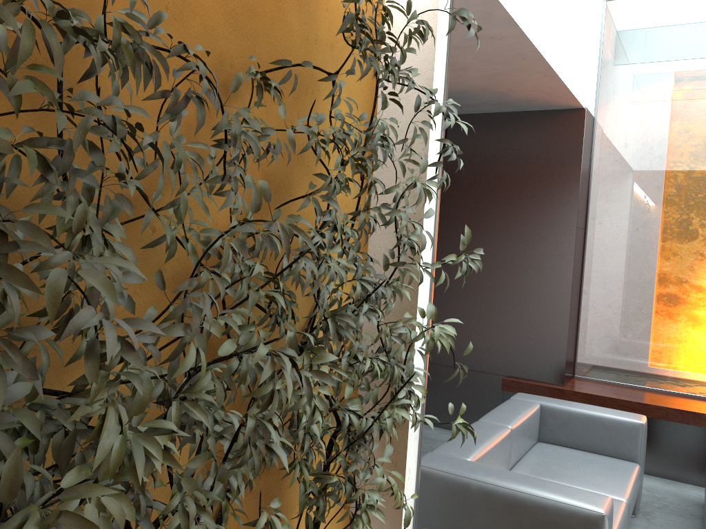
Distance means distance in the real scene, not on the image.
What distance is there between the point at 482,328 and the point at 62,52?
5015 mm

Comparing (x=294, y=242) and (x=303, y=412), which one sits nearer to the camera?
(x=303, y=412)

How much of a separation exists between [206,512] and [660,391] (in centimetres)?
511

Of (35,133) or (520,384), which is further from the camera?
(520,384)

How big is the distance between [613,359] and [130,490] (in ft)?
16.8

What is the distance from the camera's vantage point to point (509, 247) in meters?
5.53

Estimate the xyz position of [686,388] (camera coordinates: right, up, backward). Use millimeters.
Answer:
(2859, -1061, -5244)

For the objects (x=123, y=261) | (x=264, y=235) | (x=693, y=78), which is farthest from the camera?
(x=693, y=78)

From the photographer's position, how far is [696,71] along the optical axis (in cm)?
521

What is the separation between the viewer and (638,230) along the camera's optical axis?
5.43m

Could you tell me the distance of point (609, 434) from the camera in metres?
4.18

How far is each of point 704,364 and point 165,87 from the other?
5.15 metres

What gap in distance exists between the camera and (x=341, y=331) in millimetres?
1961

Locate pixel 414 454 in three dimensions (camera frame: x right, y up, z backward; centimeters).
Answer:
(26, -81, -260)

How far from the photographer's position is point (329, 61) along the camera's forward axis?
7.43 ft

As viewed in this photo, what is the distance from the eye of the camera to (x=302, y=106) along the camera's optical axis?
7.01 ft

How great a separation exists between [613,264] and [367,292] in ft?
13.7

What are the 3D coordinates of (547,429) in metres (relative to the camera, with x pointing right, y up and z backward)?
(1.40, -1.19, -4.39)

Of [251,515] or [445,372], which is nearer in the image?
[251,515]

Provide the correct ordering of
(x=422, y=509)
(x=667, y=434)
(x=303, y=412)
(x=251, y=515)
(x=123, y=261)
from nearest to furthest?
(x=123, y=261) → (x=303, y=412) → (x=251, y=515) → (x=422, y=509) → (x=667, y=434)

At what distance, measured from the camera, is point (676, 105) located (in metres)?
5.29

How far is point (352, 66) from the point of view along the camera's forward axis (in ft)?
6.61

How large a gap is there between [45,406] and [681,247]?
17.6 ft
